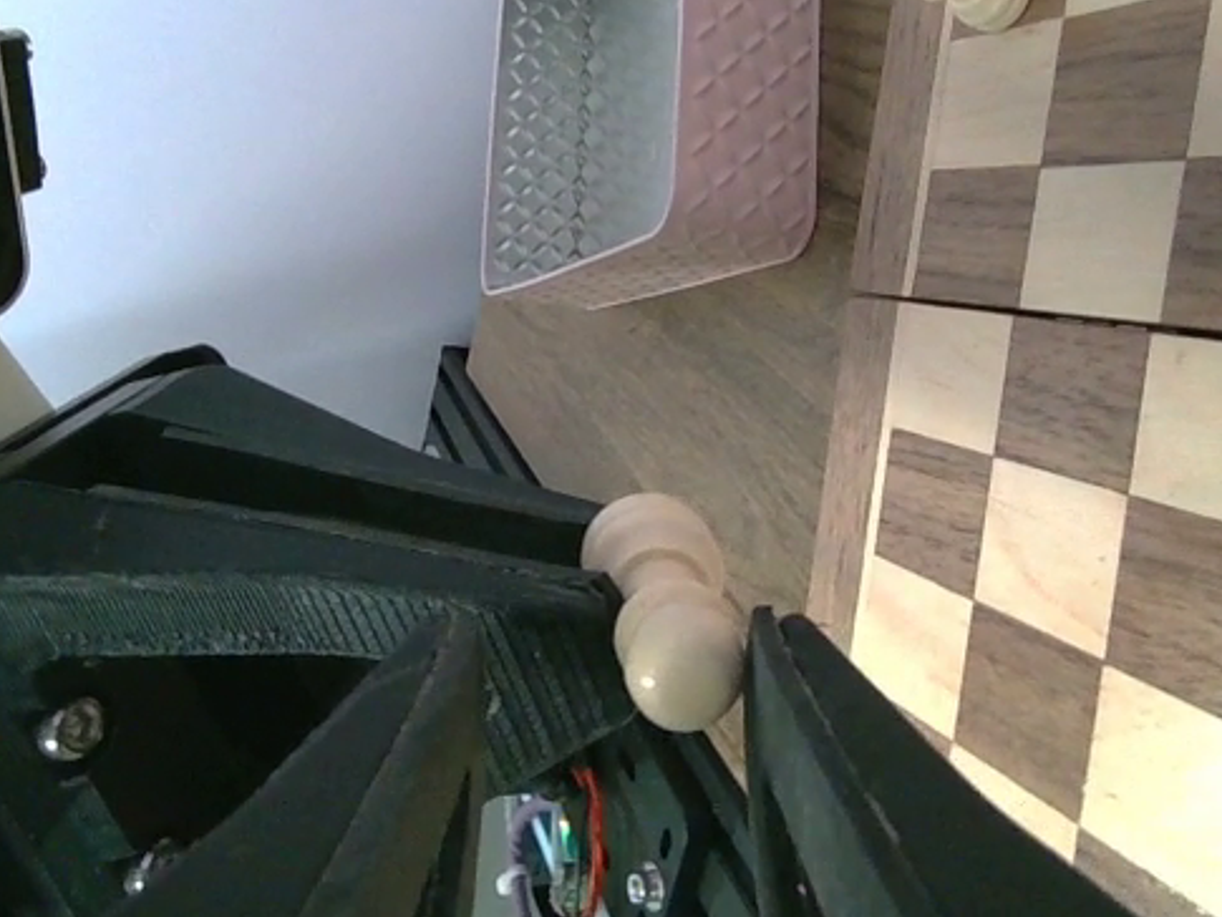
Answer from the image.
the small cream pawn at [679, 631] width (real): 0.4 in
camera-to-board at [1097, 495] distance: 6.9 in
